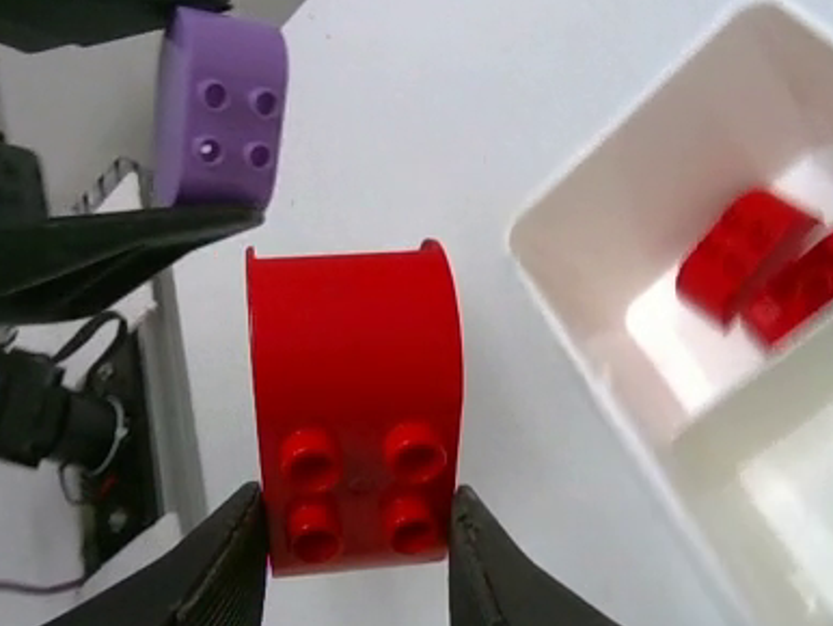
The round red brick — depth?

Approximately 12.8 cm.

The round red brick width?

Approximately 3.2 cm.

What size is the round red brick along its longest edge?

Approximately 5.2 cm.

